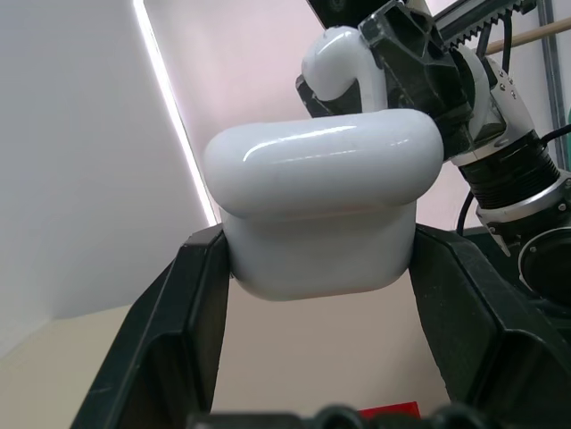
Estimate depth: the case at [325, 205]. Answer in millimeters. 74 millimeters or so.
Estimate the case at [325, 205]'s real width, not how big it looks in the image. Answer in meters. My estimate is 0.045 meters.
